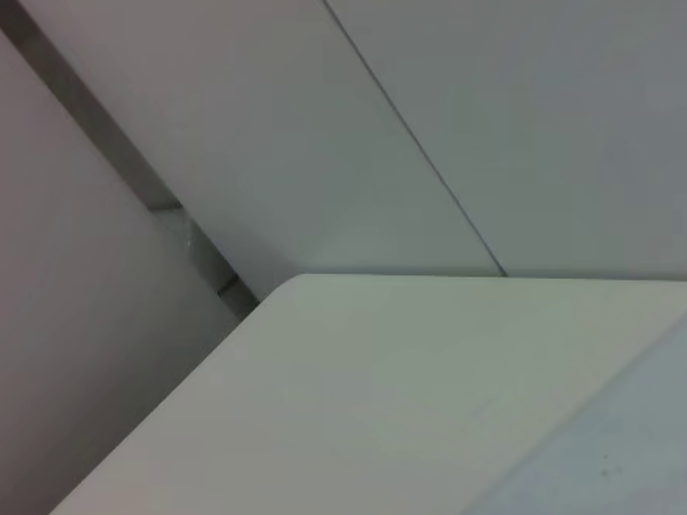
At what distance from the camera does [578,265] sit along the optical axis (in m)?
0.531

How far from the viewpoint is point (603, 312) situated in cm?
49.7

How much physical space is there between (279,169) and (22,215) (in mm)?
283

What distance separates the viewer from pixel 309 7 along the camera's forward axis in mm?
537

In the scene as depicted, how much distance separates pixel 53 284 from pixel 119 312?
7.4cm

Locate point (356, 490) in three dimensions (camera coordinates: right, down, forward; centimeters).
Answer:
(0.7, 12.4, 50.3)

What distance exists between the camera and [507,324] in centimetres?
54.6

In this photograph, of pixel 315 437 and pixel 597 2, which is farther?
pixel 315 437

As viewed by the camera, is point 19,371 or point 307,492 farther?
point 19,371

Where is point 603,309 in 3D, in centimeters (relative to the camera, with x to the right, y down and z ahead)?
(13.8, 2.7, 49.9)

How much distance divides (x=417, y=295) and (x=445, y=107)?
17.9cm

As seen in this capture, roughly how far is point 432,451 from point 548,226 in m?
0.141

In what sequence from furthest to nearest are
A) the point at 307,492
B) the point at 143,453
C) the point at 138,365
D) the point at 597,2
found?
the point at 138,365 → the point at 143,453 → the point at 307,492 → the point at 597,2

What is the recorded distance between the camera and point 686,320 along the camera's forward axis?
0.447 m

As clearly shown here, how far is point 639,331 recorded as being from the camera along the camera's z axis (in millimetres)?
463

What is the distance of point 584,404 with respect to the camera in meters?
0.444

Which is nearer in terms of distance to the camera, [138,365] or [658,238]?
[658,238]

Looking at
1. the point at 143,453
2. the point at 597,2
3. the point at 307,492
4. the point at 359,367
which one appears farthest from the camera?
the point at 143,453

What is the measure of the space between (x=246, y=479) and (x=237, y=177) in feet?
0.939

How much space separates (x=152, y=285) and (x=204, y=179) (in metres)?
0.170

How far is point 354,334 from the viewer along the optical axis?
26.13 inches

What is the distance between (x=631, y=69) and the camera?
401mm

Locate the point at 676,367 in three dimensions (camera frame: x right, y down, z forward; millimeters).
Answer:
(151, 50, 425)
